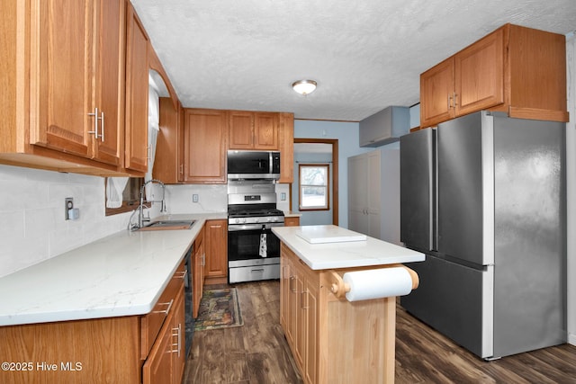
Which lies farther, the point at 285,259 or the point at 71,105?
the point at 285,259

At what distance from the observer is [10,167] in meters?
1.16

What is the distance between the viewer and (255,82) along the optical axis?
9.76 feet

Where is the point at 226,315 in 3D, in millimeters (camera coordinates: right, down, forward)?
(-615, 1230, 2748)

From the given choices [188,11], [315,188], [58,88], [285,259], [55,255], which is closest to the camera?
[58,88]

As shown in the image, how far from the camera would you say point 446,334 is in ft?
7.35

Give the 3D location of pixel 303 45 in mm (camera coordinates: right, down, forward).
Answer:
(127, -1184, 2225)

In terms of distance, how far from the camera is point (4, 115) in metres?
0.78

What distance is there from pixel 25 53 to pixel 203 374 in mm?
1970

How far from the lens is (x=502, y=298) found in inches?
77.1

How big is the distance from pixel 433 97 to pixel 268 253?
261cm

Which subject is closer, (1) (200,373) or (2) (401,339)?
(1) (200,373)

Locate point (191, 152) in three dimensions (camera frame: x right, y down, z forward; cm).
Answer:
(-136, -56, 388)

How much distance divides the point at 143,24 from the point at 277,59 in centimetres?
107

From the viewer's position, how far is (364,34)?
6.75 ft

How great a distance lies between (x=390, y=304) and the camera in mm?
1554

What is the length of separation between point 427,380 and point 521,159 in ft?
5.48

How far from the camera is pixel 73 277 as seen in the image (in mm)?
1091

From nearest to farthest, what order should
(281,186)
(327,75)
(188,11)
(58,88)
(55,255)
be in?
(58,88), (55,255), (188,11), (327,75), (281,186)

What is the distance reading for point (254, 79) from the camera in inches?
114

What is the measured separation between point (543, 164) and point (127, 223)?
337 cm

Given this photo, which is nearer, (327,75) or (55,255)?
(55,255)

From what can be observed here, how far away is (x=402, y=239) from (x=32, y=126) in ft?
9.02
